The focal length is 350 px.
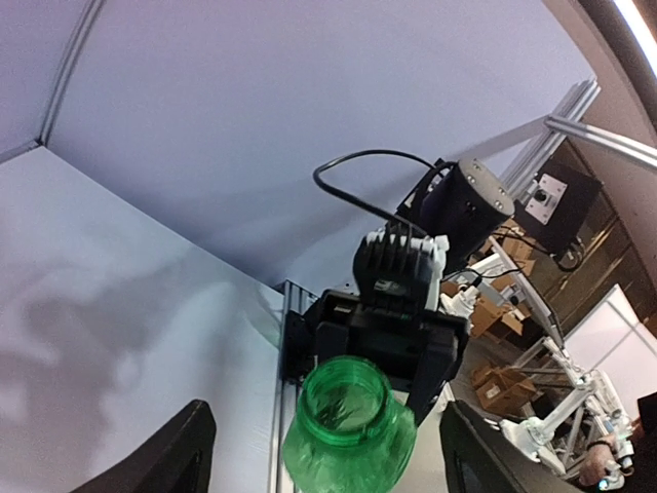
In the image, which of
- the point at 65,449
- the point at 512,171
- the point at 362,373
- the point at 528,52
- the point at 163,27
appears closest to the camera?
the point at 362,373

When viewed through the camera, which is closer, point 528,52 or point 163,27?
point 163,27

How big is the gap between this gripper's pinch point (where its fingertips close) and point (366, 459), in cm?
2.0

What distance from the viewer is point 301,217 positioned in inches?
31.00

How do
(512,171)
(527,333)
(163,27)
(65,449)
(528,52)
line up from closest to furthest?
(65,449) → (163,27) → (528,52) → (512,171) → (527,333)

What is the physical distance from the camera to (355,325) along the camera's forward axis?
0.21 m

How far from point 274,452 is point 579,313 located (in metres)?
5.16

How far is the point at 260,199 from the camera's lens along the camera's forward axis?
2.506 ft

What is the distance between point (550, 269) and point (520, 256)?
829 mm

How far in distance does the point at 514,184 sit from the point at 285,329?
2.074ft

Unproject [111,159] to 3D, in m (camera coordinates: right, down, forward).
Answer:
(-0.501, -0.191, 0.697)

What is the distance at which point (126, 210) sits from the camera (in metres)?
0.67

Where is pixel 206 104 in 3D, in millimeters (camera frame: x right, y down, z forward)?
(-248, -285, 662)

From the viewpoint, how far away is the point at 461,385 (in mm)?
2807

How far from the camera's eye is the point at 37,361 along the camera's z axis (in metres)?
0.32

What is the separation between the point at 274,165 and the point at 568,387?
357.2 cm

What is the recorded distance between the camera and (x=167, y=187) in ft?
2.42

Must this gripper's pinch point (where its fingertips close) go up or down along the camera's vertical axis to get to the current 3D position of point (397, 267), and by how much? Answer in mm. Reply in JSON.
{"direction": "up", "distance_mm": 41}

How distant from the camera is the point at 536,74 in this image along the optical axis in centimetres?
64.5

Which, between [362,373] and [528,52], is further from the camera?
[528,52]

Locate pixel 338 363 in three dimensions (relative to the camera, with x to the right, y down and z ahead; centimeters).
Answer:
(0.4, 3.6, 9.8)

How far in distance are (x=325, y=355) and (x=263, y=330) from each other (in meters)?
0.50

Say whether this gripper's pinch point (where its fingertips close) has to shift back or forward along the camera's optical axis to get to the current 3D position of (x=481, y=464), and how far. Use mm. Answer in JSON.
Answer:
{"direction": "back", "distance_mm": 24}

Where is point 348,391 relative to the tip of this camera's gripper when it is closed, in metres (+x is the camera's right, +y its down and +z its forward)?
(0.006, -0.010, 0.001)

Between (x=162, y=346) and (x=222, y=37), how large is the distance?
587mm

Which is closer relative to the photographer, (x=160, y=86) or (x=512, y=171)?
(x=160, y=86)

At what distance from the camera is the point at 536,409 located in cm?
271.1
